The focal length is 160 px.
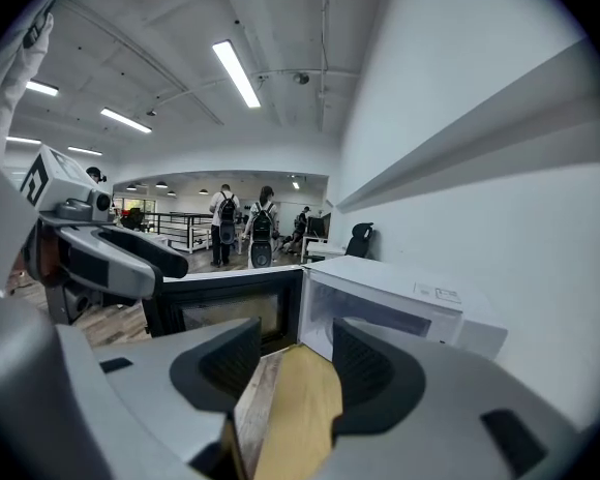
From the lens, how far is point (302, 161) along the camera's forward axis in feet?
10.31

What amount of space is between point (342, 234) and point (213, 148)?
3423mm

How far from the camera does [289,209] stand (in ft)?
14.59

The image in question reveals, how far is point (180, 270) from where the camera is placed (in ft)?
0.44

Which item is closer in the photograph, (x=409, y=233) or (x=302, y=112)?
(x=409, y=233)

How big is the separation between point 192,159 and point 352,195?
3653 mm

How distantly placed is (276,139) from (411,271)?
11.766 ft

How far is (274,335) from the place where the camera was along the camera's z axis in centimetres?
38.0

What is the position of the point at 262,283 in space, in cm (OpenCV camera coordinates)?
(-8.3, 9.7, 33.3)

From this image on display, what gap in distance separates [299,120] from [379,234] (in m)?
3.04

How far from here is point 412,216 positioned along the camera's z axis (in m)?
0.83

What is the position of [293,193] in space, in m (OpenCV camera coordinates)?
(-0.187, -1.310, 4.349)

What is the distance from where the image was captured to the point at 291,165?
3.15m

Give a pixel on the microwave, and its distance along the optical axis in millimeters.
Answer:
(395, 300), 254 millimeters

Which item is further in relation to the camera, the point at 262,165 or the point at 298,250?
the point at 298,250

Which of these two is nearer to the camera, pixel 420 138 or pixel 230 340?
pixel 230 340

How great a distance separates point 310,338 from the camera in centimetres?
40.4

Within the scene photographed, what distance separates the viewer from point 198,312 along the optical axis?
261 millimetres
